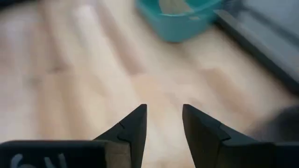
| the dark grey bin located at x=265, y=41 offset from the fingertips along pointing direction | 234 mm |
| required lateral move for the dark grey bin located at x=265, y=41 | right |
